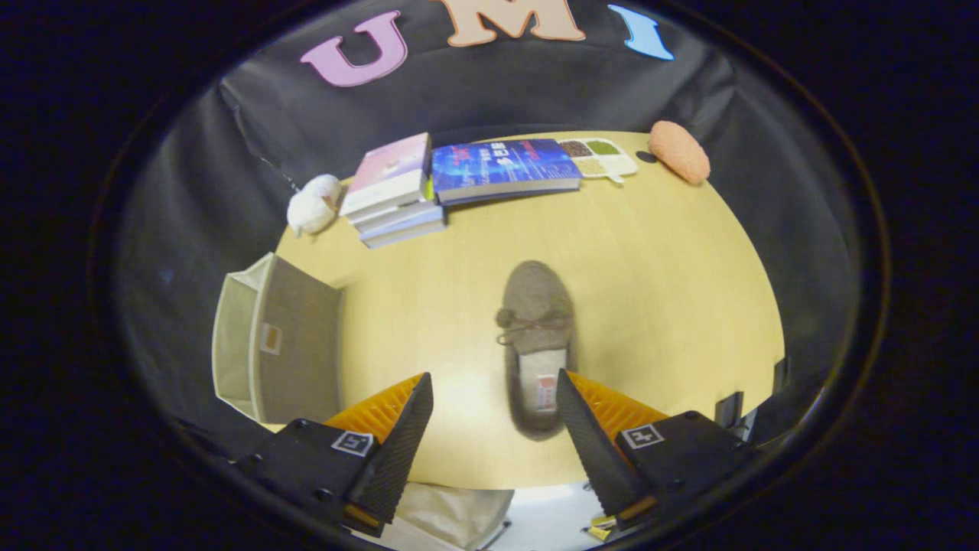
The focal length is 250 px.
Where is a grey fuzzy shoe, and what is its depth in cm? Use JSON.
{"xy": [535, 316], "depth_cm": 26.0}
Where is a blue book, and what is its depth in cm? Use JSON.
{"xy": [511, 167], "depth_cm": 41.3}
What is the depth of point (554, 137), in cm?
53.7
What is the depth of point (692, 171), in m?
0.356
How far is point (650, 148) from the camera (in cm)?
45.3
